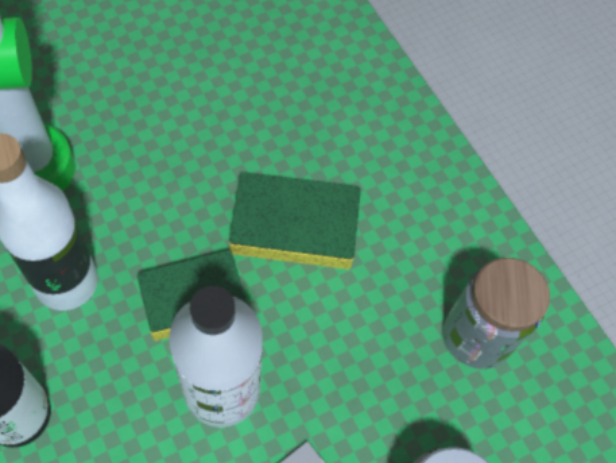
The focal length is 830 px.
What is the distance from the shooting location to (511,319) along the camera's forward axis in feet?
2.135

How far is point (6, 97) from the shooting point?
66.2 centimetres

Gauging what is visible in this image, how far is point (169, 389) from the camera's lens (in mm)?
723

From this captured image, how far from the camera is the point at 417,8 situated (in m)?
1.858

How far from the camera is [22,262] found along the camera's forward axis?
652 mm

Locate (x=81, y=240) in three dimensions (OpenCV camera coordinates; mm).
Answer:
(-190, 8, 687)

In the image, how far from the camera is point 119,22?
2.925ft

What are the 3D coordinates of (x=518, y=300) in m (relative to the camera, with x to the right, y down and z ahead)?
(0.162, 0.053, 0.658)

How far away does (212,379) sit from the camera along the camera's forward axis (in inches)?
22.91

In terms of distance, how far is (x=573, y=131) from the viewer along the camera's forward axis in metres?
1.742

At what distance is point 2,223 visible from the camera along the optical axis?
610 mm

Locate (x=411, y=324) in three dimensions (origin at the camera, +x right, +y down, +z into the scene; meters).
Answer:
(0.093, 0.084, 0.764)
